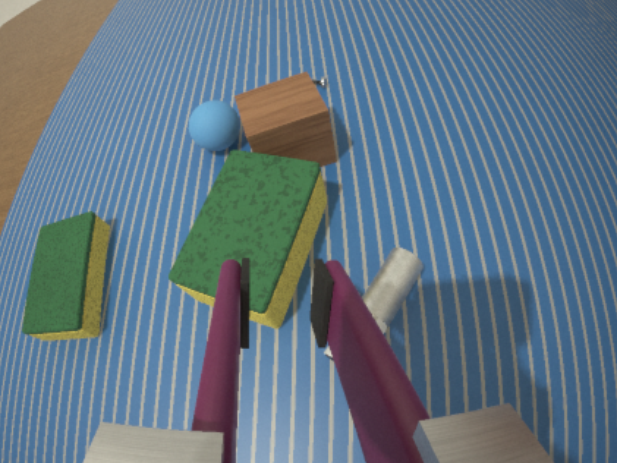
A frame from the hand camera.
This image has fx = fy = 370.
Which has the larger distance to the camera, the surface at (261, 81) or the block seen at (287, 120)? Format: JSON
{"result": "surface at (261, 81)"}
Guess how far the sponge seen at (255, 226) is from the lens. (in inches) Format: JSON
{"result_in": 7.6}
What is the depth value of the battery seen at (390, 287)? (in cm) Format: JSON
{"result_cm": 18.7}
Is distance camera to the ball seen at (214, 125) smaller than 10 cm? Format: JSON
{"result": false}
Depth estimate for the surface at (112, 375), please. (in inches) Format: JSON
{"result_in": 8.0}
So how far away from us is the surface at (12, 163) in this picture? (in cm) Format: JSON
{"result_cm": 152.3}
